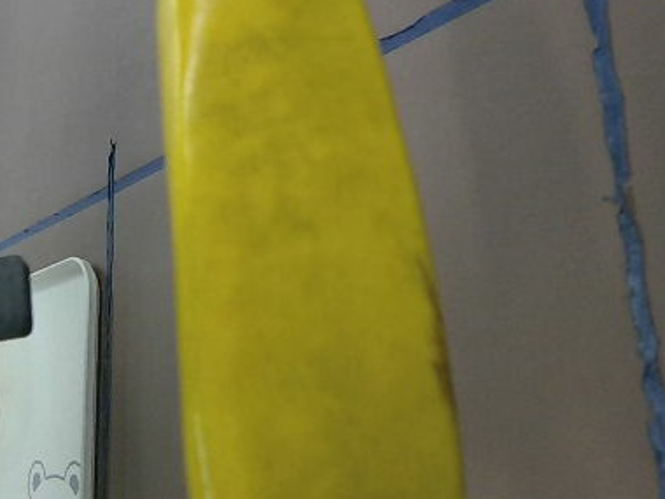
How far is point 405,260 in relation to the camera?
0.12 metres

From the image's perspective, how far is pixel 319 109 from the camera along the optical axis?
0.12 meters

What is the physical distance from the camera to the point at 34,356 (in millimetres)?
675

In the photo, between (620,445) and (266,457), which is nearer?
(266,457)

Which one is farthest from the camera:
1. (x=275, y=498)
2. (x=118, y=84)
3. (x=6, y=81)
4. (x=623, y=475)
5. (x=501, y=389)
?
(x=6, y=81)

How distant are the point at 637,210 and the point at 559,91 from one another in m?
0.06

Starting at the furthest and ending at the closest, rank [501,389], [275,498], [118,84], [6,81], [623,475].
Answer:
[6,81], [118,84], [501,389], [623,475], [275,498]

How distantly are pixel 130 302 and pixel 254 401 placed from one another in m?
0.49

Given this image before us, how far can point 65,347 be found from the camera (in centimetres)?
63.5

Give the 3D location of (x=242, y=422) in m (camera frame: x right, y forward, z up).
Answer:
(-0.012, 0.107, -0.023)

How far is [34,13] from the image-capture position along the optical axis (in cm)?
78.6

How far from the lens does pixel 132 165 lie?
0.60m

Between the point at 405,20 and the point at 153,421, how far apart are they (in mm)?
303

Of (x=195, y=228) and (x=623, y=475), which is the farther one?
(x=623, y=475)

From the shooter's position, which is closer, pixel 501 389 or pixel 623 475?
pixel 623 475

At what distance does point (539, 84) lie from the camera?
0.35 metres

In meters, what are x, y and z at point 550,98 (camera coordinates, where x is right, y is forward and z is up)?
(0.089, 0.344, 0.062)

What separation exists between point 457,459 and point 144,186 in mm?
499

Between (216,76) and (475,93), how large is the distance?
26.9 cm

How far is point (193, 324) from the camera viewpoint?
115 millimetres

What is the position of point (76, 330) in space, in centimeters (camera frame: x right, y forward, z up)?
(-20.2, 62.5, -6.4)

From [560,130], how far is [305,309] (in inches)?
10.00

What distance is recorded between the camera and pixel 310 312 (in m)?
0.11
